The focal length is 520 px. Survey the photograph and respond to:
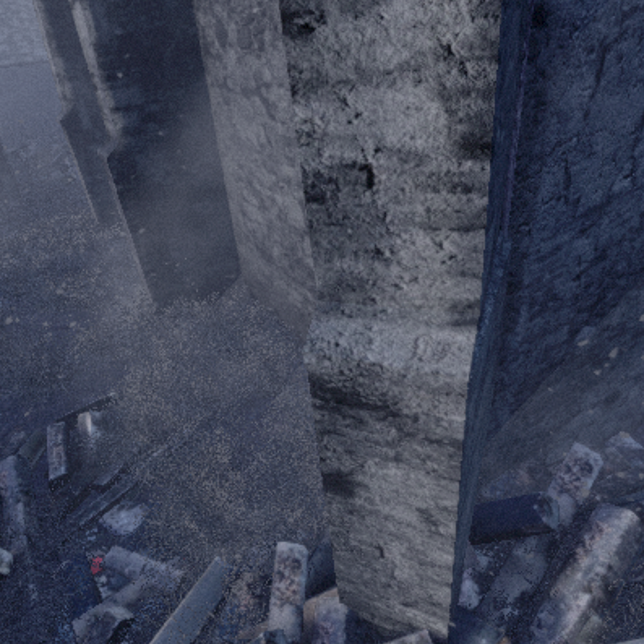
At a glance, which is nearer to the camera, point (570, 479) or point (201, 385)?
point (570, 479)

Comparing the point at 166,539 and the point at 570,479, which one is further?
the point at 166,539

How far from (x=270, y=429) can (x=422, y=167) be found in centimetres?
358

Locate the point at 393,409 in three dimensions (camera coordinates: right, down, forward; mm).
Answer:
(261, 328, 1895)

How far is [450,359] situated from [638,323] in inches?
112

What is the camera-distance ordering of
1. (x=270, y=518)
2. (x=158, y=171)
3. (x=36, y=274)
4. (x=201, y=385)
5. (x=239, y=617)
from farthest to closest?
(x=36, y=274), (x=158, y=171), (x=201, y=385), (x=270, y=518), (x=239, y=617)

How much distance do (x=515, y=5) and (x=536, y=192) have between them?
51.8 inches

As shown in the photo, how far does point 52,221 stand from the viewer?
10.8m

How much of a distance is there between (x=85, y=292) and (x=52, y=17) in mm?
4396

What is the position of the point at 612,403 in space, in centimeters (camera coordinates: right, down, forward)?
(233, 67, 419)

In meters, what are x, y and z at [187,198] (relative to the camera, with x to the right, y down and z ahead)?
(-1.60, -1.44, 6.27)

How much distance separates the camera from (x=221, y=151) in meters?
6.17

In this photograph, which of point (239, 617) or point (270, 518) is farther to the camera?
point (270, 518)

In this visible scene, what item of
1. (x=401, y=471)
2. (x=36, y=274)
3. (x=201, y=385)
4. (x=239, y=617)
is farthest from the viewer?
(x=36, y=274)

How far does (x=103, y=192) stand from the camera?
384 inches

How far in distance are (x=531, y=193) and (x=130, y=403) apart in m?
4.00

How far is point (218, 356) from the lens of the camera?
598cm

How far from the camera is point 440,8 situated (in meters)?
1.42

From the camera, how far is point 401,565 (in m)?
2.36

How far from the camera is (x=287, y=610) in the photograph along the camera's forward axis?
286cm

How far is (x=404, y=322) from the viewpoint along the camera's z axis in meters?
1.86

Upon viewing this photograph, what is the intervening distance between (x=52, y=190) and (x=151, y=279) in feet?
29.0

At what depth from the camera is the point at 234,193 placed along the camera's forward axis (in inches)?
246
